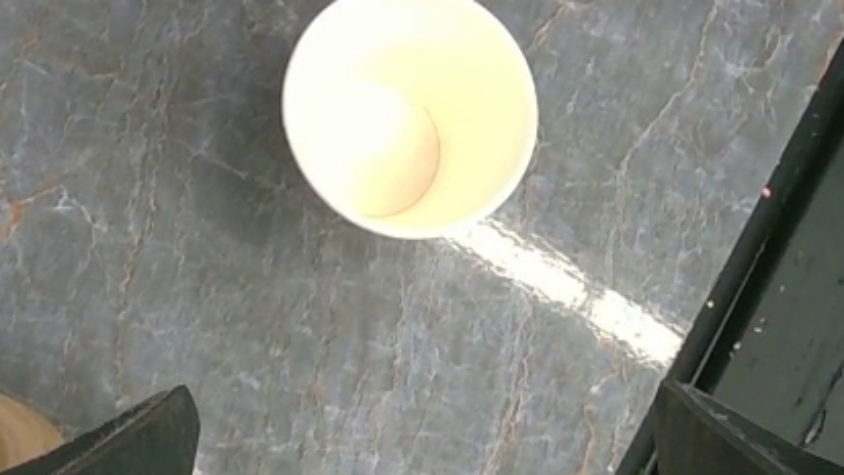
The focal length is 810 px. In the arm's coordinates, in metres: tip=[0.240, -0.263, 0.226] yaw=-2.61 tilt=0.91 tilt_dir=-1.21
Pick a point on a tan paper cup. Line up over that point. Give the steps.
Tan paper cup: at (408, 87)
Spot straight below the gripper: (325, 351)
Gap right in the image ≈ 0.035 m
Gap up in the image ≈ 0.117 m
Image right, in the arm's axes = (cos(yaw), sin(yaw)) = (cos(-2.61), sin(-2.61)) = (-0.862, -0.507)
Image up, in the arm's axes = (-sin(yaw), cos(yaw)) = (0.507, -0.862)
Move = gap right · image right + gap up · image up = 0.035 · (-0.862, -0.507) + 0.117 · (0.507, -0.862) = (0.029, -0.119) m
Target = tip + move = (0.240, -0.263) + (0.029, -0.119) = (0.269, -0.382) m
Distance to move = √(0.029² + (-0.119)²) = 0.122 m
Lined up before the move (within 0.02 m)? 0.122 ≥ 0.02, so no
